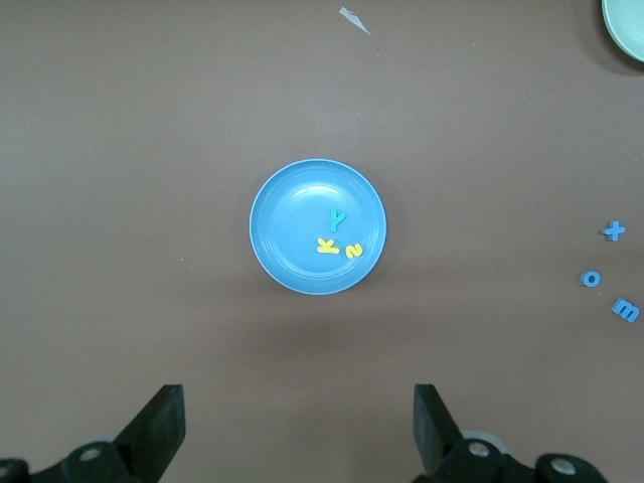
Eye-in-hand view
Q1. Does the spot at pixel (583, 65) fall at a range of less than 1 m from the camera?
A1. yes

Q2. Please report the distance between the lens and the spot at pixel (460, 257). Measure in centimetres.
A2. 59.3 cm

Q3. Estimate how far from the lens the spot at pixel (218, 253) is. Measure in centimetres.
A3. 59.5 cm

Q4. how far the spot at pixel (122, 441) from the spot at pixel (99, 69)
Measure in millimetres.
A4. 601 mm

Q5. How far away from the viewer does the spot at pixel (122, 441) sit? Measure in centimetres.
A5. 11.5 cm

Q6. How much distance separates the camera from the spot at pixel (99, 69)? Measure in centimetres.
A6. 55.5 cm

